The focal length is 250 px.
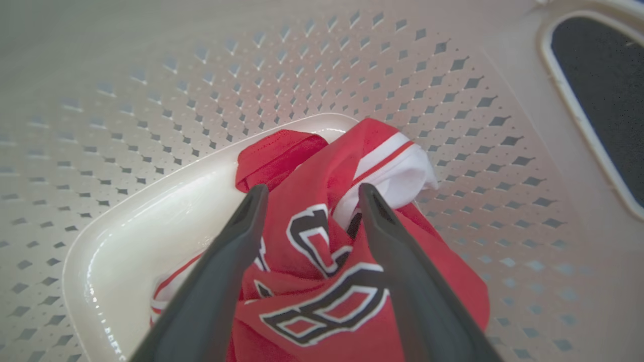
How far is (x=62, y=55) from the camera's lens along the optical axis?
0.07 meters

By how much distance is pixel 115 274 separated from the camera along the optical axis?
0.539ft

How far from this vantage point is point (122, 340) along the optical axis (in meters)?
0.16

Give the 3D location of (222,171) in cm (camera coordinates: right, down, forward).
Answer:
(-7.7, -0.2, 18.8)

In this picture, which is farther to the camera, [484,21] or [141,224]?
[141,224]

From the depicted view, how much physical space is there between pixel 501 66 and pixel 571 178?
0.208ft

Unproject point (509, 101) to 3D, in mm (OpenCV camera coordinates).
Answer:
(93, -36, 119)

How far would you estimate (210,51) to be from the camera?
10.0cm

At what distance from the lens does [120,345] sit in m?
0.15

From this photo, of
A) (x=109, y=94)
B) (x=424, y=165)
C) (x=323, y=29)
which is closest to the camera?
(x=109, y=94)

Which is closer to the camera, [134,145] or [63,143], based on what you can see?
[63,143]

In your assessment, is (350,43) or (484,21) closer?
(484,21)

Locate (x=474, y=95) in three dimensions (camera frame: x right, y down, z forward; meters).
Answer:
(0.082, -0.042, 0.130)

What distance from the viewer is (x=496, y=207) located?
0.498 ft

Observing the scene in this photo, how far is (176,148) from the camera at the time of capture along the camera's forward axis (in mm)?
148

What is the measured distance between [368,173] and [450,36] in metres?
0.08

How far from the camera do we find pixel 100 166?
0.395 ft

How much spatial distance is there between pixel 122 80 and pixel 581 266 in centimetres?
22.5

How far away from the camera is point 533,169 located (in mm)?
126

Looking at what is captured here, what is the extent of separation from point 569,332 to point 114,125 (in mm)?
238

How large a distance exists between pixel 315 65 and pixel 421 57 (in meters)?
0.06

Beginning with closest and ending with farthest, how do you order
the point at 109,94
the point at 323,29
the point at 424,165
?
1. the point at 109,94
2. the point at 323,29
3. the point at 424,165

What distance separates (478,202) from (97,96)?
208mm
